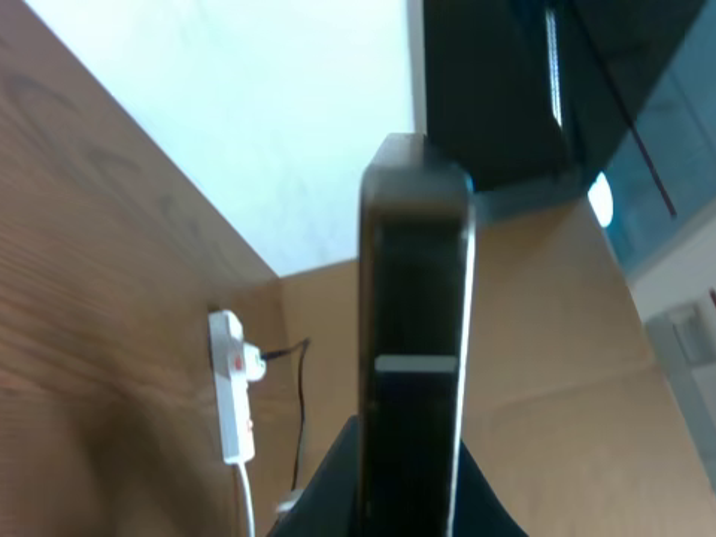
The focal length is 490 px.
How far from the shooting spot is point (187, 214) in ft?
2.38

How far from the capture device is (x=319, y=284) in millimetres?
1180

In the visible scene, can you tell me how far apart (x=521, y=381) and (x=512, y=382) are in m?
0.02

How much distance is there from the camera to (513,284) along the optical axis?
3.557 ft

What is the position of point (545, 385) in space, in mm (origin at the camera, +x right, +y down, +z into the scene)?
(399, 250, 1000)

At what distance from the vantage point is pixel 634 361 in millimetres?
981

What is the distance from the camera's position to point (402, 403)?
59 mm

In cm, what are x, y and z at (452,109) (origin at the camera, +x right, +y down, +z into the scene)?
(16.7, -27.9, 84.1)

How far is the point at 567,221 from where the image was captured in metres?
1.11

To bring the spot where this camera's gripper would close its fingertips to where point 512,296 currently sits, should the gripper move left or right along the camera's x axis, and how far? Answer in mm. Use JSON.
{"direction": "right", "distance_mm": 344}

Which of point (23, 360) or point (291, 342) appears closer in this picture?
point (23, 360)

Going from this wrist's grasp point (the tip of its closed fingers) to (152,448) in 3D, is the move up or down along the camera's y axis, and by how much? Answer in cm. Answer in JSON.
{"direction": "down", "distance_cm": 14.4}

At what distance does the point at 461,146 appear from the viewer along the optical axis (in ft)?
3.11

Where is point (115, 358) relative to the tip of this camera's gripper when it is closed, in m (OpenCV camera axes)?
(-0.232, 0.050, 0.375)

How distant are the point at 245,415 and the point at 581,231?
841 mm

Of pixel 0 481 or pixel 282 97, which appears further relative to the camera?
pixel 282 97

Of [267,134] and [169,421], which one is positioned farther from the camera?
[267,134]

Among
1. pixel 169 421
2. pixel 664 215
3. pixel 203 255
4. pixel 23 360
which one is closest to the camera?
pixel 23 360

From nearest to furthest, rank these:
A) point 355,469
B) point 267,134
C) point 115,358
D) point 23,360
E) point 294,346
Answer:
point 355,469 → point 23,360 → point 115,358 → point 267,134 → point 294,346

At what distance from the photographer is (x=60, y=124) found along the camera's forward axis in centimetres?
47.4

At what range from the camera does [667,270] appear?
229.7 cm

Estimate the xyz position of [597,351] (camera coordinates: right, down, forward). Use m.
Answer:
(0.517, 0.179, 1.003)

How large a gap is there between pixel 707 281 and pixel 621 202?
1032mm

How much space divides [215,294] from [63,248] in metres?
0.33

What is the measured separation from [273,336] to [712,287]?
8.086ft

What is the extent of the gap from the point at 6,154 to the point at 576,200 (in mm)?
1076

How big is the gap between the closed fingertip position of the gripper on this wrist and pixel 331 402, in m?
1.02
